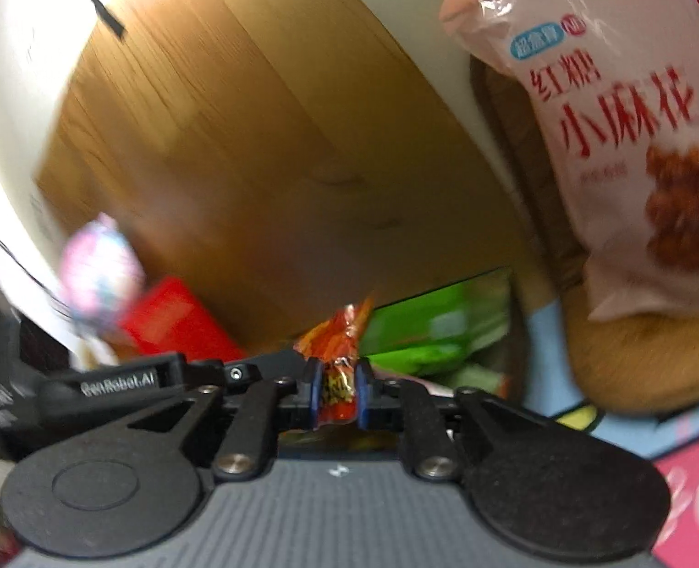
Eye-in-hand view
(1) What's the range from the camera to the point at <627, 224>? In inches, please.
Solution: I'd say 6.0 in.
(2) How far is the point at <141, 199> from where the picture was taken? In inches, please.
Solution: Somewhere near 14.8 in.
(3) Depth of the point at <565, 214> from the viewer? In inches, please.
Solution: About 8.9 in.
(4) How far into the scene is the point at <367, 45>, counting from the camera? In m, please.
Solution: Roughly 0.196 m.
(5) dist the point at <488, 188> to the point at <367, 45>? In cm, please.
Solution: Best guess: 14.5 cm.
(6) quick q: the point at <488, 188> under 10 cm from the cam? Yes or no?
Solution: No
